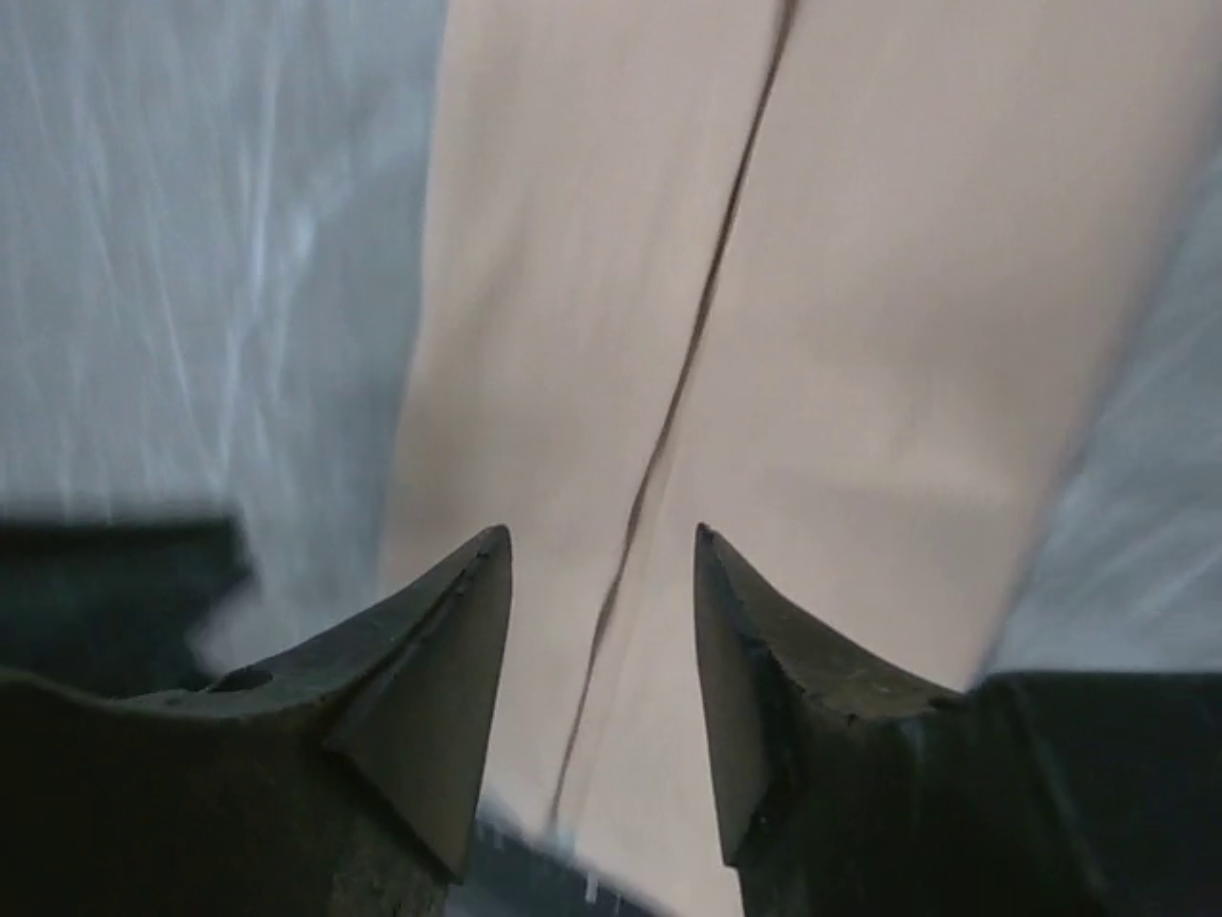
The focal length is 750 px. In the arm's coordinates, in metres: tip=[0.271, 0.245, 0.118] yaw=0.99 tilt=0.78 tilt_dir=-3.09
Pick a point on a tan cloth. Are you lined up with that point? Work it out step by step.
Tan cloth: at (969, 172)
Spot straight below the gripper: (783, 433)
Offset right in the image ≈ 0.046 m
Offset up in the image ≈ 0.076 m
Image right, in the arm's axes = (cos(yaw), sin(yaw)) = (cos(0.99), sin(0.99)) = (0.549, 0.836)
Image up, in the arm's axes = (-sin(yaw), cos(yaw)) = (-0.836, 0.549)
Move = offset right × image right + offset up × image up = 0.046 × (0.549, 0.836) + 0.076 × (-0.836, 0.549) = (-0.038, 0.080) m
Target = tip + move = (0.271, 0.245) + (-0.038, 0.080) = (0.233, 0.325) m
Distance to move = √((-0.038)² + 0.080²) = 0.089 m
Lined up (within 0.02 m)? 0.089 ≥ 0.02, so no
